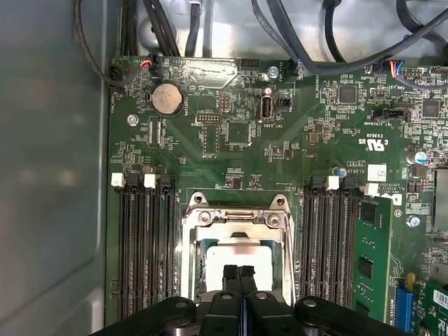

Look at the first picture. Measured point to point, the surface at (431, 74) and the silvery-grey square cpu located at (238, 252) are 0.179 meters apart.
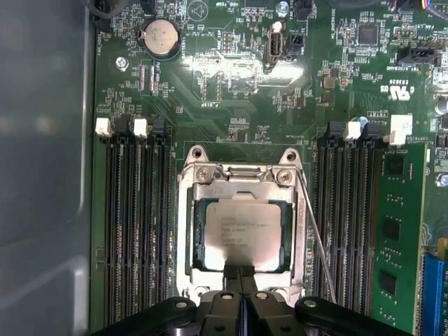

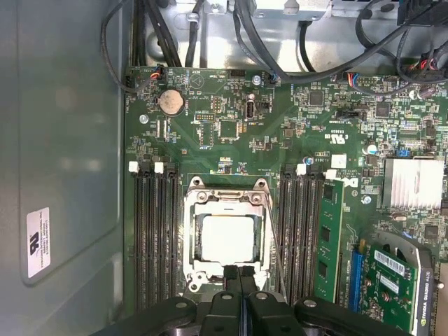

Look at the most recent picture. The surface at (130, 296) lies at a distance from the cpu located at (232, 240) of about 0.104 meters.
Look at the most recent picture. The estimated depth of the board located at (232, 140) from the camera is 0.238 meters.
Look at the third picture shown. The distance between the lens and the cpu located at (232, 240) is 0.236 meters.
